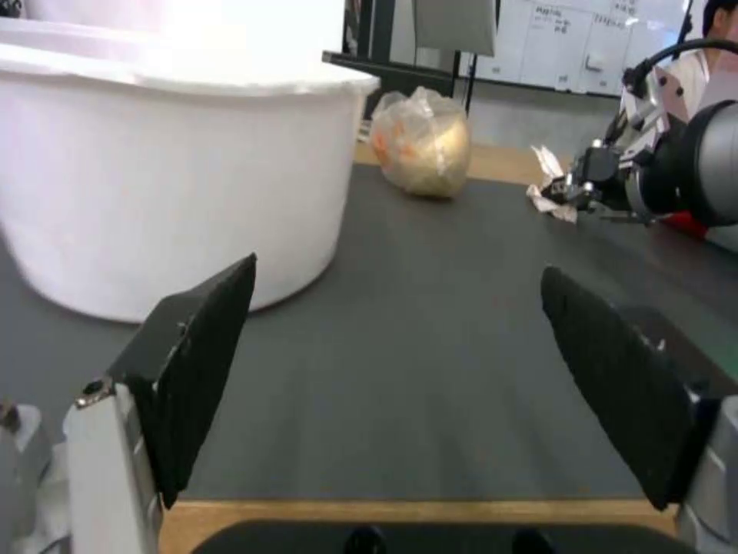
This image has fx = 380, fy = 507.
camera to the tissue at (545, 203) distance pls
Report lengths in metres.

About 0.400 metres from the camera.

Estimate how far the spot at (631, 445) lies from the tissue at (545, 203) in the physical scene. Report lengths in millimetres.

That's roughly 352 millimetres.

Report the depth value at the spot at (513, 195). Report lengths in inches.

Its depth is about 17.3 inches.

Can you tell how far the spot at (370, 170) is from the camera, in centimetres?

Roughly 44.3 centimetres from the viewpoint.

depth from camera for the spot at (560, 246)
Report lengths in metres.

0.324 metres.

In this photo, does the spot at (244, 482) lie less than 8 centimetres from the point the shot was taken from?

nope

